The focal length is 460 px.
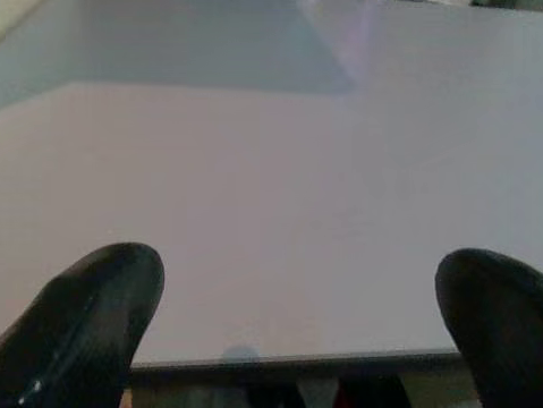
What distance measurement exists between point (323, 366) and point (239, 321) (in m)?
0.04

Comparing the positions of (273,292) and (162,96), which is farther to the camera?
(162,96)

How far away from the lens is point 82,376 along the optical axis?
64mm

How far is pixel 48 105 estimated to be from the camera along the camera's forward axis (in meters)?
0.31

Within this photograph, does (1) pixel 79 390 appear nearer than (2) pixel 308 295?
Yes

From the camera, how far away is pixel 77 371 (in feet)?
0.20

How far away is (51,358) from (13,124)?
0.882ft

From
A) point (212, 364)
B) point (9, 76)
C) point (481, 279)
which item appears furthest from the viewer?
point (9, 76)

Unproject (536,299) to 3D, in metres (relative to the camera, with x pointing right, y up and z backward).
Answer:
(0.043, -0.016, -0.074)

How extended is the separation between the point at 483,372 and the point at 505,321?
0.01 meters

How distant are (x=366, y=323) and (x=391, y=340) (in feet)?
0.04

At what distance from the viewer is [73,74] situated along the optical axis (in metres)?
0.35

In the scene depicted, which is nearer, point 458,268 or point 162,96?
point 458,268

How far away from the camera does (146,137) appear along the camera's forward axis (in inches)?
11.50

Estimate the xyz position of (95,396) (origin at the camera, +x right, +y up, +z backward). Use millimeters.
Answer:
(-27, -30, -68)

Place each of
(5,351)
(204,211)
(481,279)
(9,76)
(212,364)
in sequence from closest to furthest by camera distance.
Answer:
(5,351), (481,279), (212,364), (204,211), (9,76)

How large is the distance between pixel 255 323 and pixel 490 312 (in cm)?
11.2

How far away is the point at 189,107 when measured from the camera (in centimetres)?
33.7

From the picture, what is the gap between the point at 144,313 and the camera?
93 mm

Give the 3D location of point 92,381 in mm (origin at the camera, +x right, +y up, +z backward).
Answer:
(-27, -27, -67)

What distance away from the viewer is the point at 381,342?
183mm

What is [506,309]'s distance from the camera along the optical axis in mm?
80
